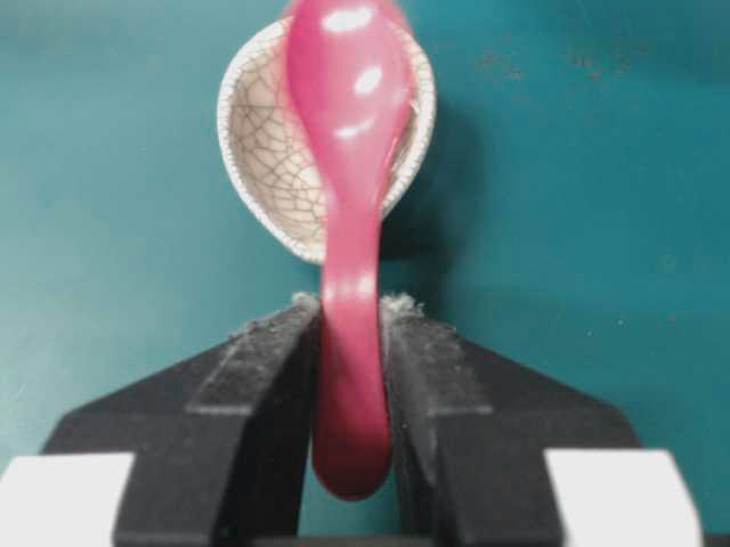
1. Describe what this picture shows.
A dark gripper holds a pink spoon above a small cream dish with a crackled pattern, on a teal surface.
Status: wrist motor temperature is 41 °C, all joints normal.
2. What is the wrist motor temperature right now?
The wrist motor temperature is 41 °C.
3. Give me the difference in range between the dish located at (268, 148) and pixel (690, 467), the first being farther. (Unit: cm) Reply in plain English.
Roughly 4.9 cm.
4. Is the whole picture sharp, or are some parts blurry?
Some parts are blurry, especially those closest to the camera.
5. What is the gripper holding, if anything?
It is holding a shiny pink spoon by its handle.
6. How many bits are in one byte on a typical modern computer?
Eight bits
